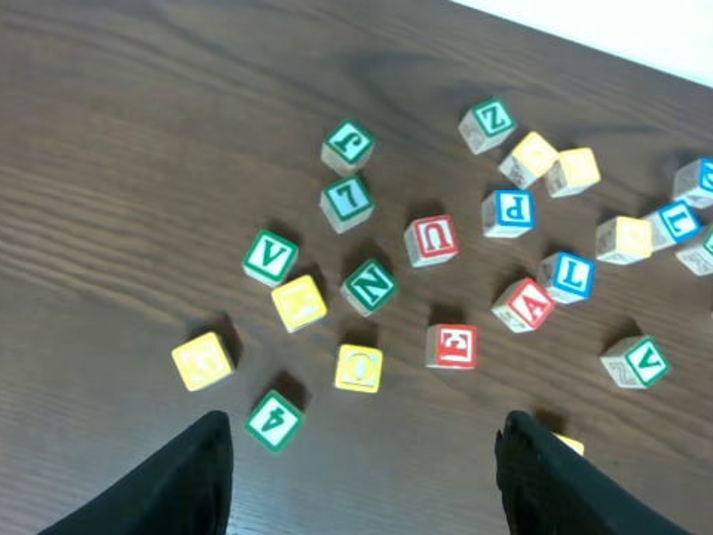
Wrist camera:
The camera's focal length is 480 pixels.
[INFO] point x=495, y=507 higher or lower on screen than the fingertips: lower
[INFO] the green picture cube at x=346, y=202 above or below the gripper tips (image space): above
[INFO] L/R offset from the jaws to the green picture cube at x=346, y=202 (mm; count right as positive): -11
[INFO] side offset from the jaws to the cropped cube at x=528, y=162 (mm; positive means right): +134
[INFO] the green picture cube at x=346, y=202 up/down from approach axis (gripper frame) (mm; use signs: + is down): +42
